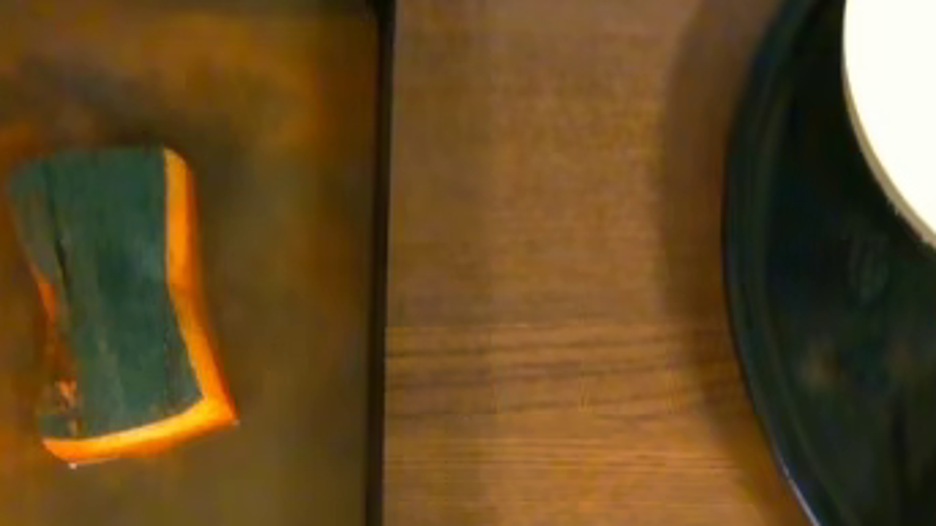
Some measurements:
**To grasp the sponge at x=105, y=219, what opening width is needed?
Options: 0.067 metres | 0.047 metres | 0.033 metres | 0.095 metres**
0.047 metres

